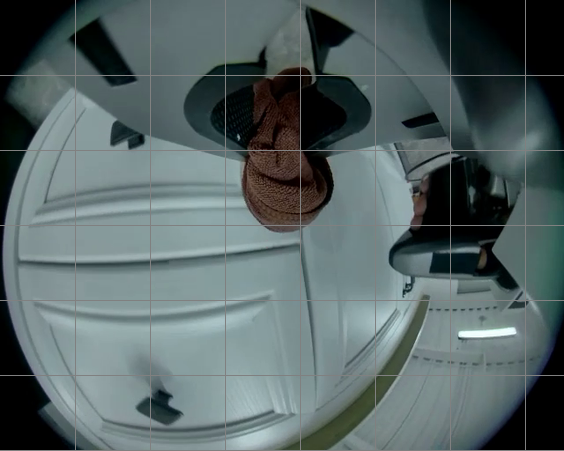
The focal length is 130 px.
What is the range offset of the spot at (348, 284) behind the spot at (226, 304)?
Roughly 6.0 cm farther from the camera.
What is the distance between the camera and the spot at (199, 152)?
About 8.8 cm from the camera.
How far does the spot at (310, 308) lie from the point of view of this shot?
The depth is 10.4 cm.
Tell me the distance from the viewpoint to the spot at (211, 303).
It's 7.3 cm away.
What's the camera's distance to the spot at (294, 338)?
That's 9.1 cm.
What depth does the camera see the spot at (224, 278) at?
Close to 7.9 cm.
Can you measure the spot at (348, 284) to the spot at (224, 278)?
That's roughly 13.3 cm.
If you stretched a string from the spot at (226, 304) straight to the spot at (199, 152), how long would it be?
Roughly 11.4 cm in a straight line.
